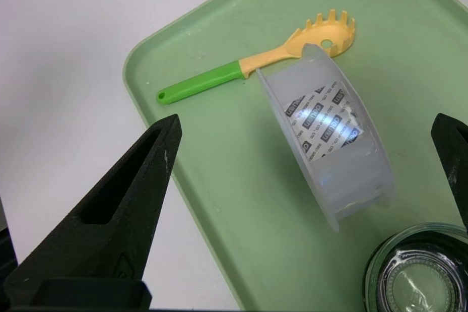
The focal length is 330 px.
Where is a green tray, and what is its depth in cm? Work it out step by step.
Position in the image: (427, 64)
Opposite edges: (197, 223), (457, 1)
Size in pixels = √((457 − 197)² + (223 − 1)²) = 342 px
Physical size ≈ 27.4 cm
Depth = focal length × physical size / size in pixels = 330 × 27.4 / 342 = 26.4 cm
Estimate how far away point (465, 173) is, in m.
0.095
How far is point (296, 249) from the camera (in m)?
0.228
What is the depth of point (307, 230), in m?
0.231
